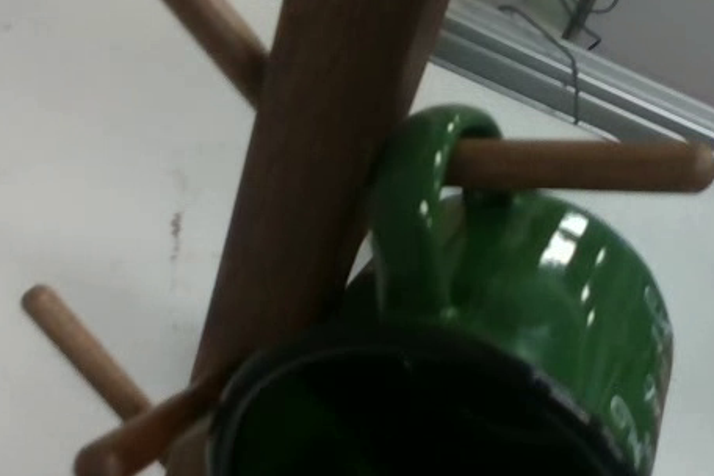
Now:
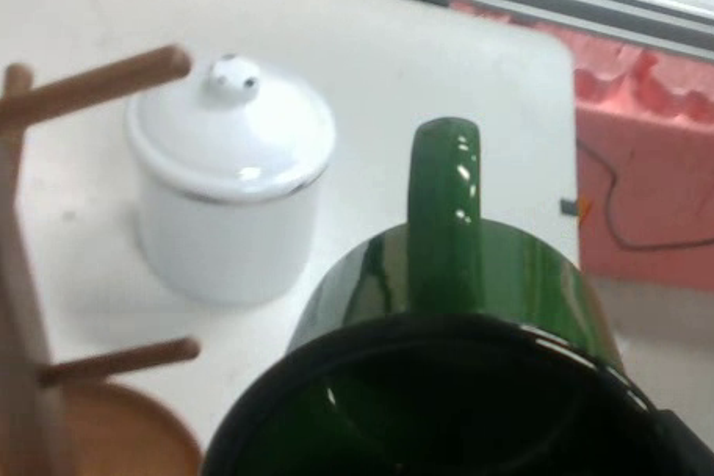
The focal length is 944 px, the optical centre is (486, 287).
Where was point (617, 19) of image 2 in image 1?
out of view
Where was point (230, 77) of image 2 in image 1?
hidden
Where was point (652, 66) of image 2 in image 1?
out of view
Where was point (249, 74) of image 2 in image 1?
hidden
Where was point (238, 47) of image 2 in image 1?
hidden
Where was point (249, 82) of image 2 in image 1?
hidden
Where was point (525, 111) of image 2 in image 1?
out of view
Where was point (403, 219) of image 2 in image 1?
hidden
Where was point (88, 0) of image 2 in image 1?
hidden
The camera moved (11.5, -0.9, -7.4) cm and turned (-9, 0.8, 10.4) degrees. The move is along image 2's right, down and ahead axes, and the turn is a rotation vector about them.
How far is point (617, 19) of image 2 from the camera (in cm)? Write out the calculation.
Match in image 1: out of view, so can't triangulate
Estimated depth ≈ 109.4 cm
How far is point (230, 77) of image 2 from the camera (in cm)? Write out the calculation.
Match in image 1: hidden, so can't triangulate
Estimated depth ≈ 49.8 cm
